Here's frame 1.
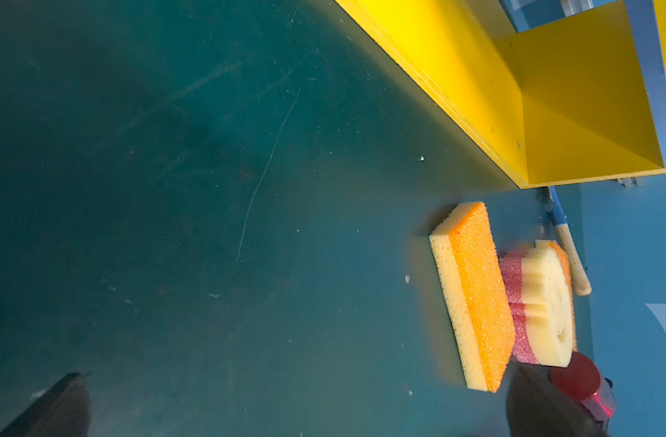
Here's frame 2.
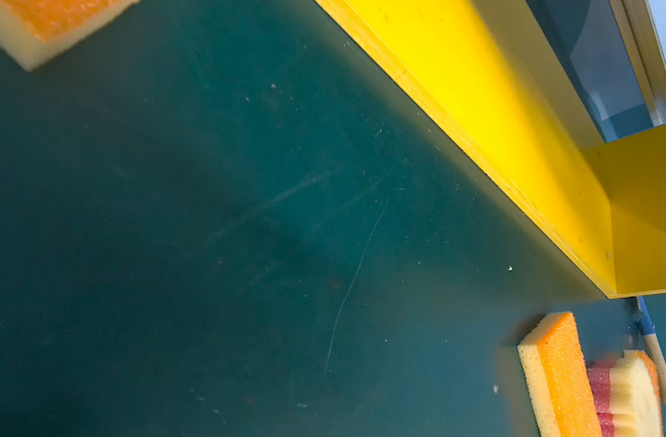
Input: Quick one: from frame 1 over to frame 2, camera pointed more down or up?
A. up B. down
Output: A
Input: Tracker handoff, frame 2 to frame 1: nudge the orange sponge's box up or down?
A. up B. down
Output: A
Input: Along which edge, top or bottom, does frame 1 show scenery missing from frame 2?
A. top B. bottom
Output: B
